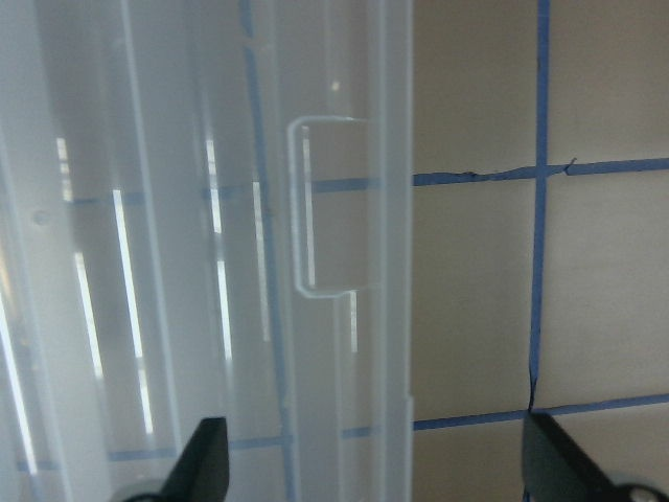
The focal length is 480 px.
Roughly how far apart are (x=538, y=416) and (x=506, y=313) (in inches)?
12.77

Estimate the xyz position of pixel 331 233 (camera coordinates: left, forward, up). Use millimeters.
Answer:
(8, 416, 12)

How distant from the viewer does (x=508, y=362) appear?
46.1 centimetres

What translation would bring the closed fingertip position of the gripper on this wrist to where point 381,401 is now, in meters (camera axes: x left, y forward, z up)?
(-0.027, 0.299, -0.085)

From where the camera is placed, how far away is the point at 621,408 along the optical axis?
0.485m

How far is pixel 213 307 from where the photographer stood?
1.384ft

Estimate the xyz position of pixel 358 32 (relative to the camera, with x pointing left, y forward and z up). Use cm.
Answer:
(-1.3, 38.0, 16.9)

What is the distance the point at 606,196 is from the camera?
43.1cm

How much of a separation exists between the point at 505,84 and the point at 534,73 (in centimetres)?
2.6

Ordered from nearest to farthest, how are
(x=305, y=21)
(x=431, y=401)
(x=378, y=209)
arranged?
(x=305, y=21), (x=378, y=209), (x=431, y=401)

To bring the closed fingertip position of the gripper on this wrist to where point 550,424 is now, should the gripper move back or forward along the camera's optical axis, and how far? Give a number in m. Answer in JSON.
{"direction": "back", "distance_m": 0.024}

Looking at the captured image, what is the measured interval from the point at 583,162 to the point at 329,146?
22.3 cm

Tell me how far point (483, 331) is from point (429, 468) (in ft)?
0.498

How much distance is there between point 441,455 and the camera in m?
0.479

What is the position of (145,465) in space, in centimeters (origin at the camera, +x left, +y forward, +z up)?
(18.1, 44.8, -20.3)

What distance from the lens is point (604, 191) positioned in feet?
1.410

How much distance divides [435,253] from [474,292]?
0.053m

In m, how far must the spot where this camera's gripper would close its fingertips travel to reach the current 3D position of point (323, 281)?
0.269

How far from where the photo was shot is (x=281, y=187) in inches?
15.88

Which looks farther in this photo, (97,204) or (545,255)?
(545,255)

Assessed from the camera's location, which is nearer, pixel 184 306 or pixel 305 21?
pixel 305 21

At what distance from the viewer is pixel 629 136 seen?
1.377ft

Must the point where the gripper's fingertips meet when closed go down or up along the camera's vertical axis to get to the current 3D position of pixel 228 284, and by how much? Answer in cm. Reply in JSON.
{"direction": "up", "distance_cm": 2.8}

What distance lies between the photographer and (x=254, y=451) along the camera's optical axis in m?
0.458

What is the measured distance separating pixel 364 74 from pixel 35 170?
0.892 ft

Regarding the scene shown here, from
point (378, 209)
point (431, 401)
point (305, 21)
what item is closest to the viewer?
point (305, 21)
